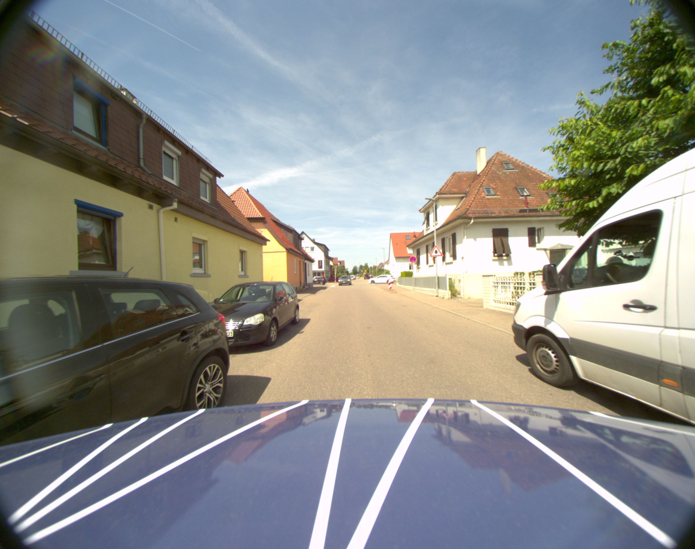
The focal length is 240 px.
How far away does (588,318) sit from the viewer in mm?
2670

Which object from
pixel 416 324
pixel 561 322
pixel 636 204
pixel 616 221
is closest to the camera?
pixel 636 204

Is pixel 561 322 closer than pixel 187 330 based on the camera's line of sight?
No

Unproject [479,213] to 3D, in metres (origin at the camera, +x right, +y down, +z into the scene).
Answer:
(7.58, -3.72, 14.22)

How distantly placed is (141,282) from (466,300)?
1430 centimetres

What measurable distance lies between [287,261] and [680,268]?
2001 centimetres

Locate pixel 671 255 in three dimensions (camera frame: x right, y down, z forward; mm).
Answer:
(2646, -176, 1999)

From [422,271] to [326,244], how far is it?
3990 cm

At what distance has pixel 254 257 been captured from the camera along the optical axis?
1340 centimetres

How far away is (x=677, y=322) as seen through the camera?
1.95m

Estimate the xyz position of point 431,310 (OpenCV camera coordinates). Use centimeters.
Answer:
(378, 151, 1123)

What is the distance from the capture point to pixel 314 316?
33.0 feet

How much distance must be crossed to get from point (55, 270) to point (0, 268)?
0.68 metres

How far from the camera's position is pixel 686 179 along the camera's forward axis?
77.8 inches

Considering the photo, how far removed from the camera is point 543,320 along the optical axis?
331cm

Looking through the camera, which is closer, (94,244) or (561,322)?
(561,322)

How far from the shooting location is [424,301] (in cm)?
1412

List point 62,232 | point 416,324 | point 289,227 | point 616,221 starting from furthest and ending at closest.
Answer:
point 289,227, point 416,324, point 62,232, point 616,221

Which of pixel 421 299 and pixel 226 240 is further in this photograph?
pixel 421 299

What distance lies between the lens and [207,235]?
8.93 metres

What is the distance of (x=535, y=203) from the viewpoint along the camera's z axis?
14707mm

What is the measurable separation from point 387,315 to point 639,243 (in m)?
7.53

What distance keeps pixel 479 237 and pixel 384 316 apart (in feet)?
27.9
